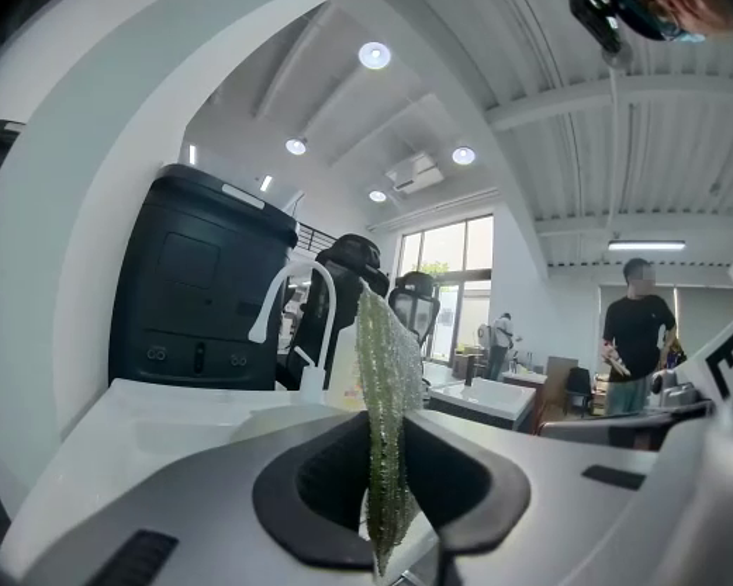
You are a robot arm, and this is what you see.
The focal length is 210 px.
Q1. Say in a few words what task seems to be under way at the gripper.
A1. Handling a green, textured cloth-like item at a sink

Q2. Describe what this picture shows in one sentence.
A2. A wide-angle view from a gripper shows a limp green textured item between its dark jaws by a white basin and faucet, in a bright room with black office chairs, large windows and people in the background.

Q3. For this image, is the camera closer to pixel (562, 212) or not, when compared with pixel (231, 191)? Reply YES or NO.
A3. NO.

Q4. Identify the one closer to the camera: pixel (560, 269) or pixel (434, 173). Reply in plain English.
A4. Pixel (560, 269), it seems.

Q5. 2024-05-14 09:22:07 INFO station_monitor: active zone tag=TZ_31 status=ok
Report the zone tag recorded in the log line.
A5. TZ_31

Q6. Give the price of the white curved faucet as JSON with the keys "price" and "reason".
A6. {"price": null, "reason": "can't tell from a photo"}

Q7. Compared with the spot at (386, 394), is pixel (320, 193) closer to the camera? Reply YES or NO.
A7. NO.

